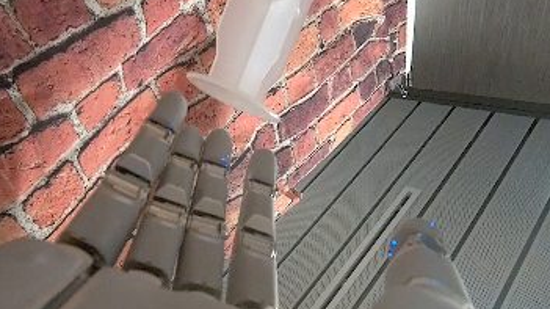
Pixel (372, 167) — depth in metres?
2.06
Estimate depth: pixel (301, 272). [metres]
1.58
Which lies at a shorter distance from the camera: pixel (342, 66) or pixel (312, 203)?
pixel (342, 66)
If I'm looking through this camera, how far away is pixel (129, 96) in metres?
0.59
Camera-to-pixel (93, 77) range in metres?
0.50
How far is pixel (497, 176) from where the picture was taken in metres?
1.80
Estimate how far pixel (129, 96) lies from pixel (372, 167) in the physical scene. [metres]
1.67
